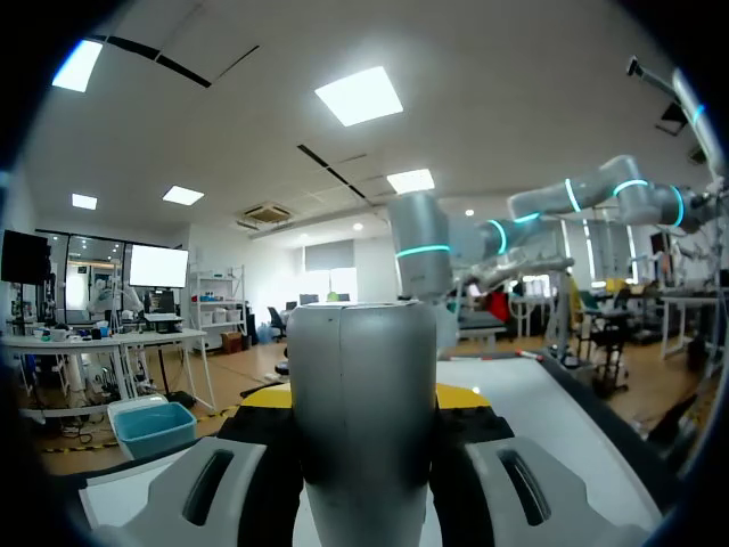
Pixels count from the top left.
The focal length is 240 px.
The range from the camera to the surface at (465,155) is 2.55 m.
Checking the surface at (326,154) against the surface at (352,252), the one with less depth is the surface at (326,154).
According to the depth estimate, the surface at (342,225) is 4.97 m from the camera.
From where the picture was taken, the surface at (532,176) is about 2.77 m away.
